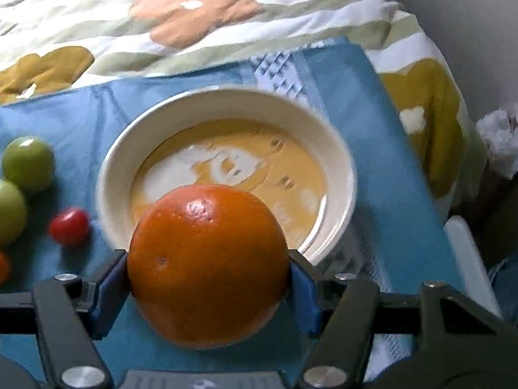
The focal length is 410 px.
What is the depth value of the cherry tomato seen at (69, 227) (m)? The cherry tomato seen at (69, 227) sits 0.310m from the camera.
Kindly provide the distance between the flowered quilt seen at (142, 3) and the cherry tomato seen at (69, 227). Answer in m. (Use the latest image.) The actual distance between the flowered quilt seen at (142, 3) and the cherry tomato seen at (69, 227) is close to 0.736m.
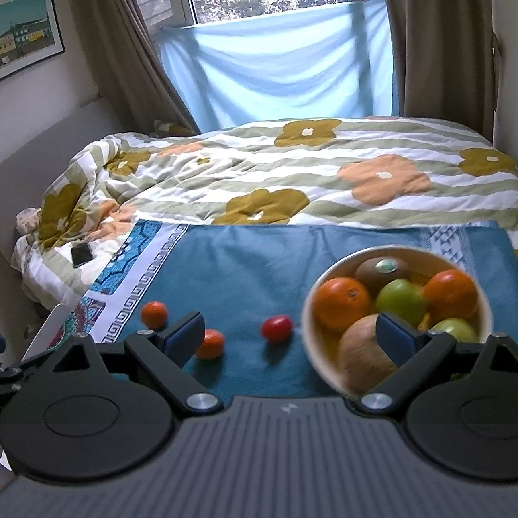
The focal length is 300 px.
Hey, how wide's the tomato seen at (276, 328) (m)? For the tomato seen at (276, 328), the width is 0.036m.
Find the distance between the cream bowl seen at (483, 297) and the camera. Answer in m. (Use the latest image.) Seen from the camera, the cream bowl seen at (483, 297) lies at a depth of 0.264m.
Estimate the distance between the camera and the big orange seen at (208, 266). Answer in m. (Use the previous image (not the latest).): The picture puts the big orange seen at (208, 266) at a depth of 0.112m.
